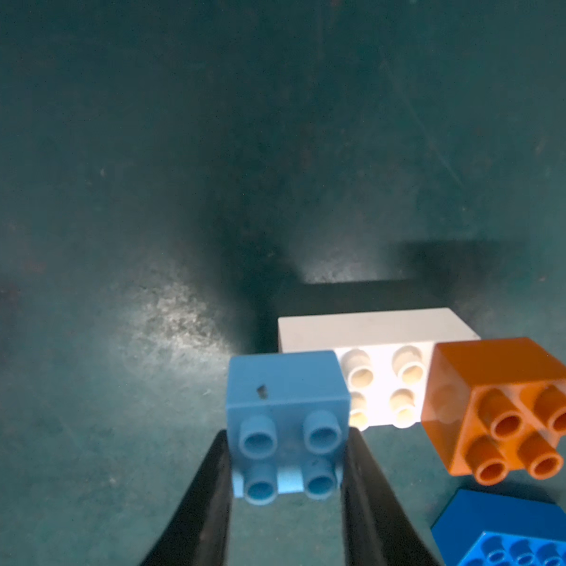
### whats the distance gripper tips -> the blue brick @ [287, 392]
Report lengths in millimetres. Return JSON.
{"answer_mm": 28}

